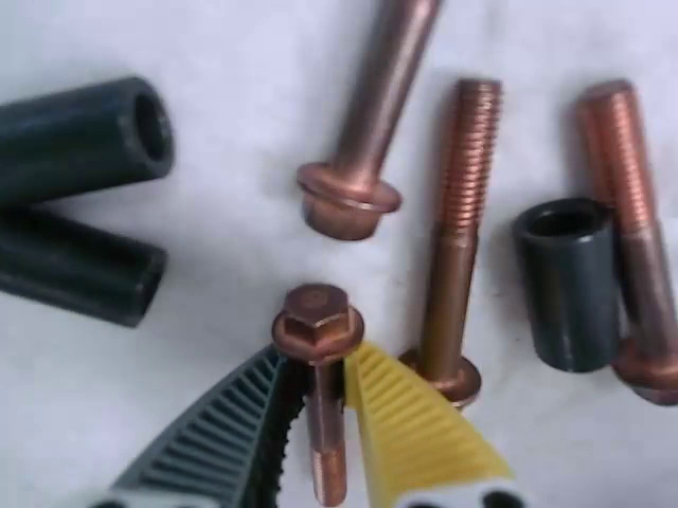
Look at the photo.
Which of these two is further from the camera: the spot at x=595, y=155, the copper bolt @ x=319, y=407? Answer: The copper bolt @ x=319, y=407.
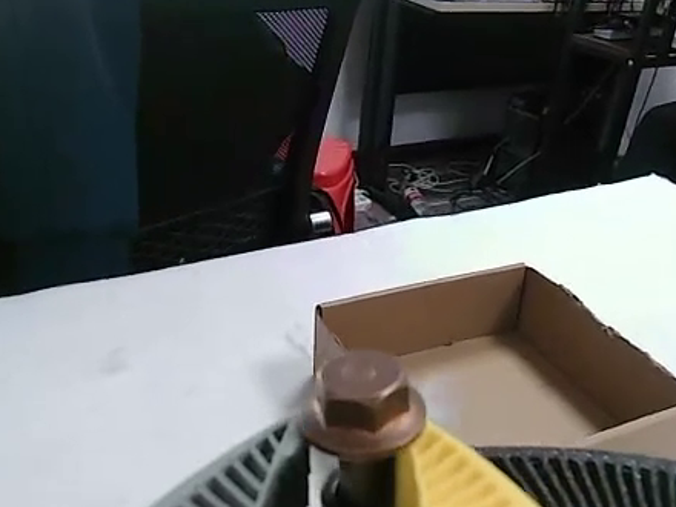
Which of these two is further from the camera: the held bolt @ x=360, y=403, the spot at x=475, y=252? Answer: The spot at x=475, y=252.
